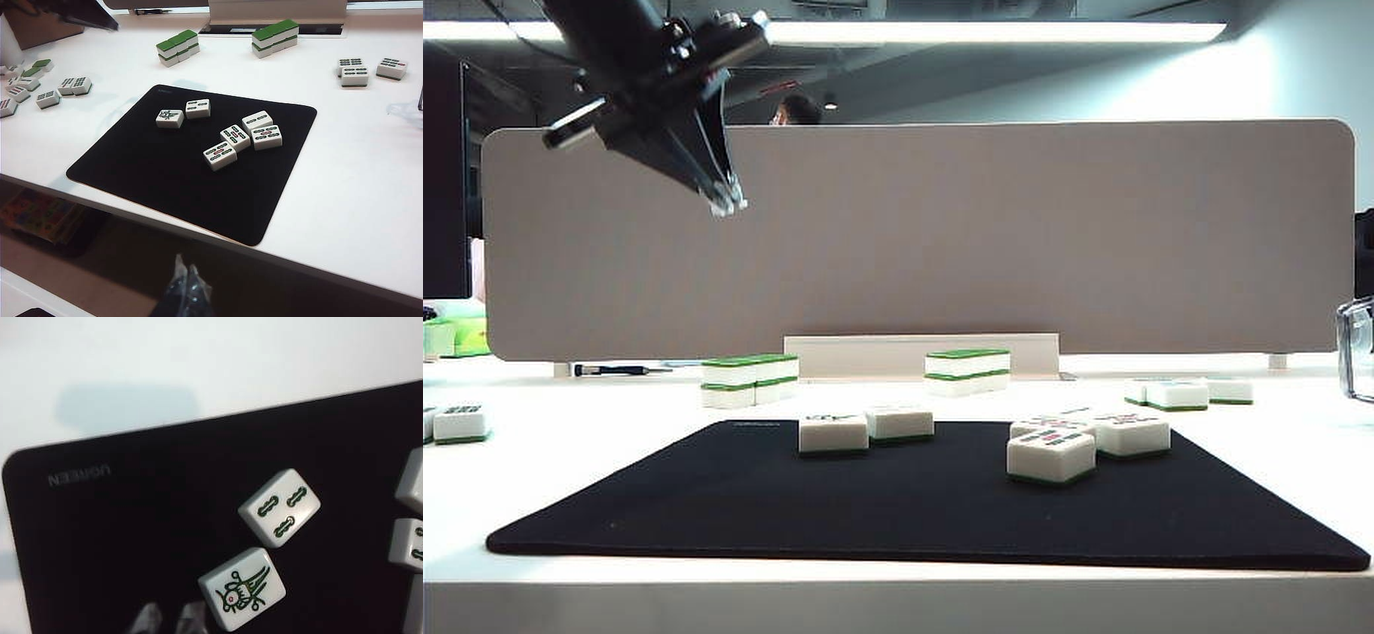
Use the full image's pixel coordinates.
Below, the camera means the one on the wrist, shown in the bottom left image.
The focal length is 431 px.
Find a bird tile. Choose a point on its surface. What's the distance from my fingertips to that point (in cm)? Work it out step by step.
Where the fingertips would meet: at (167, 627), depth: about 9.5 cm
Bird tile: at (241, 589), depth: about 25.5 cm
Ahead = object depth - fingertip depth = 25.5 - 9.5 = 16.0 cm
Right of the fingertips: about 2.8 cm
Down from the fingertips: about 4.2 cm
Total distance = sqrt(ahead^2 + right^2 + down^2) = sqrt(16.0^2 + 2.8^2 + 4.2^2) = 16.8 cm
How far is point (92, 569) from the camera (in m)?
0.25
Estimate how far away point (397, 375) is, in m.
0.36
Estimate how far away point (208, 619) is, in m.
0.27
